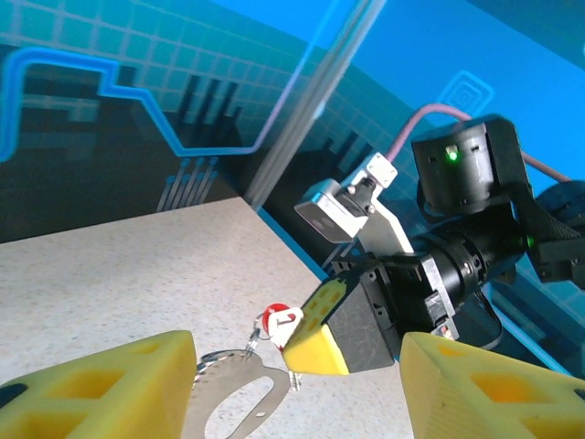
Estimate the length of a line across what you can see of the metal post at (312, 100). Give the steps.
Physical size ~ 4.8 cm
Edges: (302, 94), (321, 106)
Size in the image = sqrt((321 - 302)**2 + (106 - 94)**2) = 22 px
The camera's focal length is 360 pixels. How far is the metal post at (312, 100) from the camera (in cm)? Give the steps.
Distance = focal length * physical size / size in the image = 360 * 4.8 / 22 = 78.5 cm
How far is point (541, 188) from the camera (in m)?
0.592
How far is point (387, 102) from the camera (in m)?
0.712
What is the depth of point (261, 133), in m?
0.782
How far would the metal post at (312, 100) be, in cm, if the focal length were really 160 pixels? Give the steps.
Distance = focal length * physical size / size in the image = 160 * 4.8 / 22 = 34.9 cm
